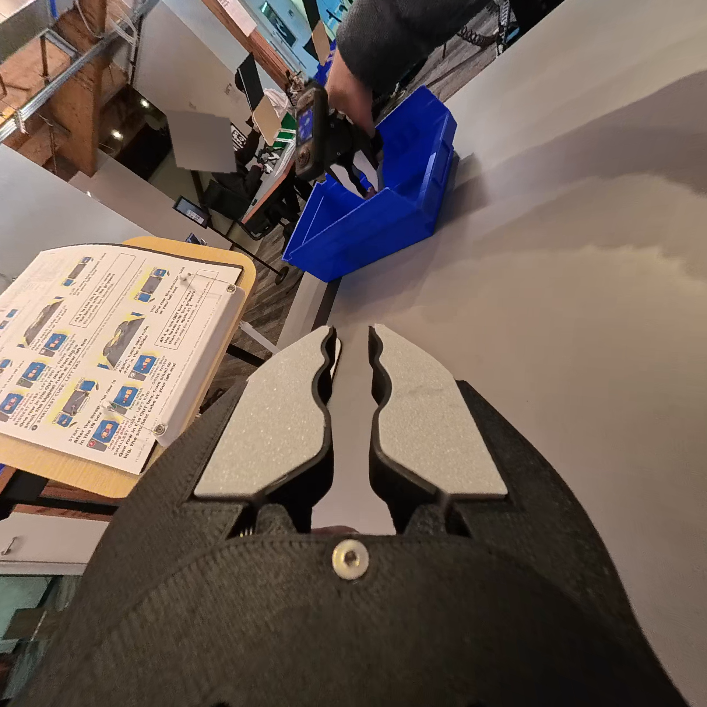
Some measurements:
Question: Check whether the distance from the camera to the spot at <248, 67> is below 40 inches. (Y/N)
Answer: N

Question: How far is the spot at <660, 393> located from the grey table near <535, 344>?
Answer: 3.3 inches

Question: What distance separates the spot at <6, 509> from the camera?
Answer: 45.1 inches

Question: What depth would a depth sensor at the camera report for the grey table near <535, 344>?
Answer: 9.9 inches

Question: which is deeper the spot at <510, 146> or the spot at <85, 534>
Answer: the spot at <85, 534>

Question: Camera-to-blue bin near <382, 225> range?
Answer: 16.6 inches

